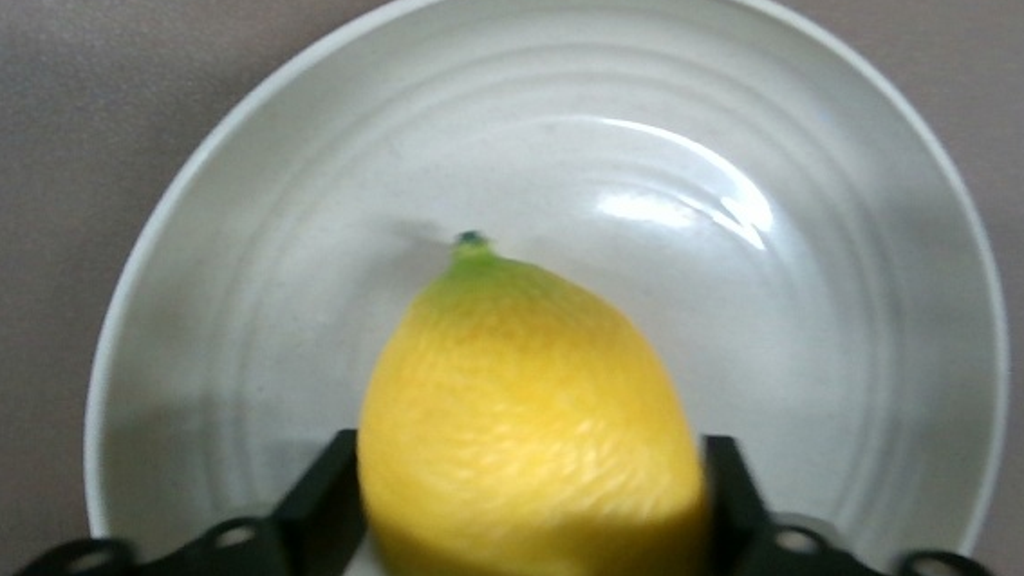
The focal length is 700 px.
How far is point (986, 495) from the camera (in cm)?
16.6
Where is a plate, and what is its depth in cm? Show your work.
Pixel: (656, 136)
Edges: (131, 256), (994, 266)
Size in the image = √((994 - 131)² + (266 - 256)²) = 863 px
True size ≈ 18.0 cm
Depth = focal length × true size / size in the image = 700 × 18.0 / 863 = 14.6 cm
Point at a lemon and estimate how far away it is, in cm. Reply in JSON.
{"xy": [531, 468], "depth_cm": 10.5}
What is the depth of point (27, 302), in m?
0.145
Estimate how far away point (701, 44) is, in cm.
15.3
